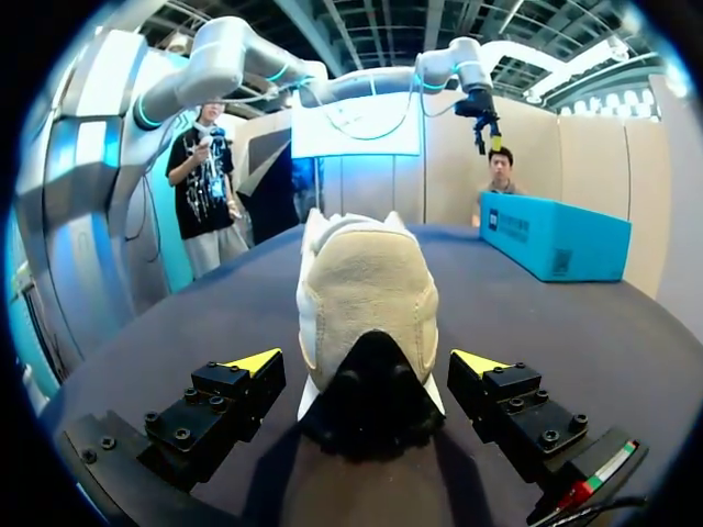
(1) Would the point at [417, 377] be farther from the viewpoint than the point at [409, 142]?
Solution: no
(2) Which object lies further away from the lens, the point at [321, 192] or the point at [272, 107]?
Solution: The point at [272, 107] is further away.
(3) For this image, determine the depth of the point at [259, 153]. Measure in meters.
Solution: 2.18 m from the camera.
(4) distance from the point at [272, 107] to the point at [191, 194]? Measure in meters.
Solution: Estimated: 3.17 m.
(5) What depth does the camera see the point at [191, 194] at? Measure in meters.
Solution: Roughly 0.92 m.
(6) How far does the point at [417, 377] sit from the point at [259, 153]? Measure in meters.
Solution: About 2.79 m apart.
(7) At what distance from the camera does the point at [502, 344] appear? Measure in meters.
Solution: About 0.19 m.
